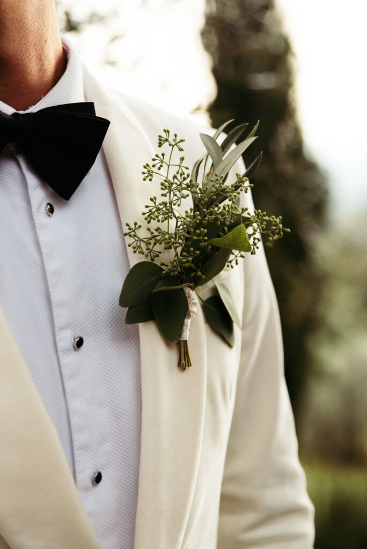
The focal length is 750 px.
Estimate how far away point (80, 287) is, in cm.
55.2
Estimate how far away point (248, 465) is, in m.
0.69
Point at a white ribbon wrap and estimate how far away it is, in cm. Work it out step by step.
Pixel: (189, 313)
Opposite edges: (185, 340), (192, 290)
Apparent span = sqrt((192 - 185)^2 + (340 - 290)^2) = 50 px
Real span: about 3.8 cm
Distance = focal length * real span / apparent span = 750 * 3.8 / 50 = 57.0 cm
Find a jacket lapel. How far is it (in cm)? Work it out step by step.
Pixel: (156, 353)
Opposite edges: (87, 70), (179, 544)
Apparent span = sqrt((179 - 87)^2 + (544 - 70)^2) = 483 px
Real span: about 35.4 cm
Distance = focal length * real span / apparent span = 750 * 35.4 / 483 = 55.0 cm
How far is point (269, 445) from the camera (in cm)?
69.1
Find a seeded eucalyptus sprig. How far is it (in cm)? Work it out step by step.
Pixel: (193, 236)
Opposite edges: (178, 364), (227, 122)
Apparent span = sqrt((227 - 178)^2 + (364 - 122)^2) = 247 px
Real span: about 18.3 cm
Distance = focal length * real span / apparent span = 750 * 18.3 / 247 = 55.6 cm
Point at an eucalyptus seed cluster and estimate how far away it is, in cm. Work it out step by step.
Pixel: (195, 218)
Opposite edges: (150, 200), (274, 241)
Apparent span = sqrt((274 - 150)^2 + (241 - 200)^2) = 131 px
Real span: about 9.7 cm
Distance = focal length * real span / apparent span = 750 * 9.7 / 131 = 55.5 cm
